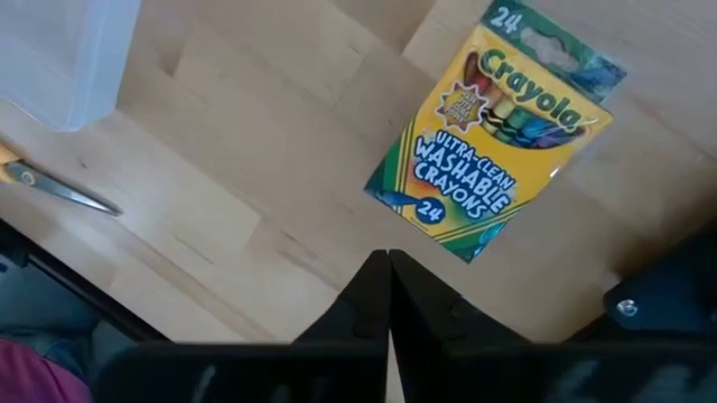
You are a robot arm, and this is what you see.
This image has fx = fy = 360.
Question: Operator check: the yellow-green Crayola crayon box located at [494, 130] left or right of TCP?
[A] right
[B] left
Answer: [A]

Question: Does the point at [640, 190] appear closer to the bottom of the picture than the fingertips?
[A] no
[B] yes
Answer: [A]

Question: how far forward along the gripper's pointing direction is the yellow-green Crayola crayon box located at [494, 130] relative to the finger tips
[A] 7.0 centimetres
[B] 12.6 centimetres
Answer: [A]

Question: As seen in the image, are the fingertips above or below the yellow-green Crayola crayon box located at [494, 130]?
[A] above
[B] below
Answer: [B]

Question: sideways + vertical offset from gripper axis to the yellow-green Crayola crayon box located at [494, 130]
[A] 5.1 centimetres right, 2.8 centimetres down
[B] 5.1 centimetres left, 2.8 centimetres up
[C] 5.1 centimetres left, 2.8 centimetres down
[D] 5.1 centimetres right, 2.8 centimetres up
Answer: [D]

